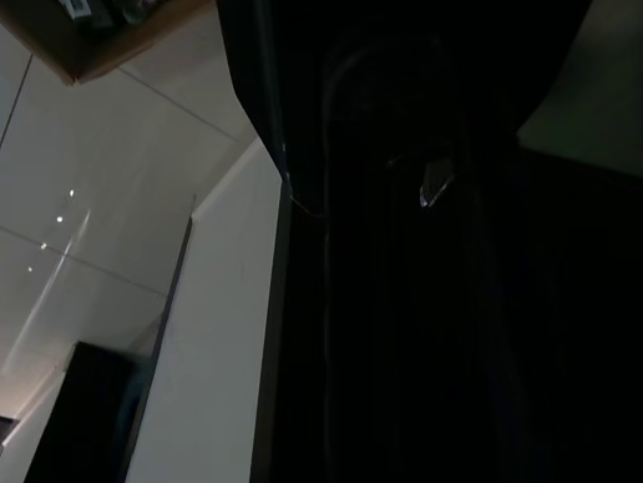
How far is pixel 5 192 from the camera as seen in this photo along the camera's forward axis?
0.979 metres

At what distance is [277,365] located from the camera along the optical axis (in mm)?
436

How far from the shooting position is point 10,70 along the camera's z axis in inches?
31.55

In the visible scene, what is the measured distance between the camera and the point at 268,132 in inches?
2.87

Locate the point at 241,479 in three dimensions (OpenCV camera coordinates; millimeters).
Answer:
(-65, 194, 392)

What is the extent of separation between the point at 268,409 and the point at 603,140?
0.808m

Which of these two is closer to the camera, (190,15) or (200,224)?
(190,15)

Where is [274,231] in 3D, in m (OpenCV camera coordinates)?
(-0.054, -0.011, 0.584)

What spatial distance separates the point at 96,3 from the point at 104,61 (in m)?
0.072

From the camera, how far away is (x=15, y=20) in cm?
60.0

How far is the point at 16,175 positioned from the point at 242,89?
1.047m

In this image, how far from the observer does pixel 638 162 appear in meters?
0.928

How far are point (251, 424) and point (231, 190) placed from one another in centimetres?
46.8

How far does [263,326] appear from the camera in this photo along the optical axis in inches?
19.32

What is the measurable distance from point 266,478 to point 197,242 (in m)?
0.534

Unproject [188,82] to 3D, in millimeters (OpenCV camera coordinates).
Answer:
(-214, -256, 818)

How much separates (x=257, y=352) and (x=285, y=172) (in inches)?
16.56

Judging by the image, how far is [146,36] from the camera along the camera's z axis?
2.050ft

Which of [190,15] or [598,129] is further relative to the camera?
[598,129]

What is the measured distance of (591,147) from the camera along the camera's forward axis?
907 mm
